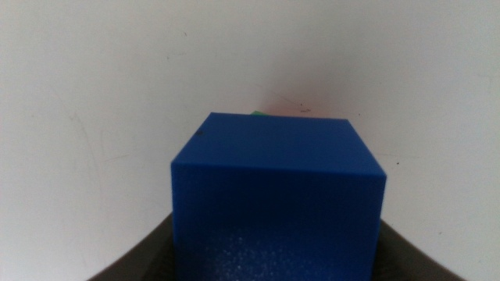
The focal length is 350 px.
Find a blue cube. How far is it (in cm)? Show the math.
Position in the image: (278, 187)
Opposite edges: (172, 197), (383, 197)
Size in pixels = 383 − 172 = 211 px
True size ≈ 4.9 cm
Depth = focal length × true size ÷ size in pixels = 350 × 4.9 ÷ 211 = 8.1 cm
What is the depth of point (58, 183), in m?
0.248
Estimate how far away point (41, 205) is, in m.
0.251
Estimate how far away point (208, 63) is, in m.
0.224
